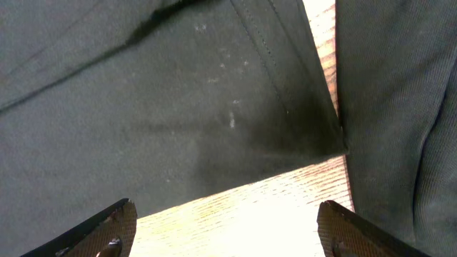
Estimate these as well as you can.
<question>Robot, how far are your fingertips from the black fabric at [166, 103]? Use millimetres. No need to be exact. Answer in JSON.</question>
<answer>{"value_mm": 94}</answer>
